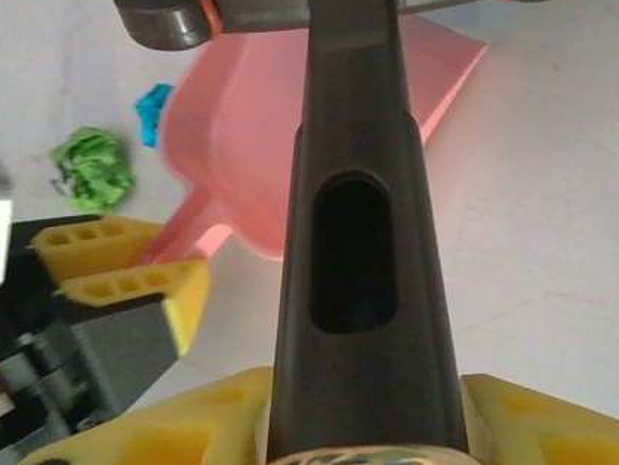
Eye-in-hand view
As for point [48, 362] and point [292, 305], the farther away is point [48, 362].
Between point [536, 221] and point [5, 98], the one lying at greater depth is point [5, 98].
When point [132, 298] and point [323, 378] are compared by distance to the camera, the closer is point [323, 378].
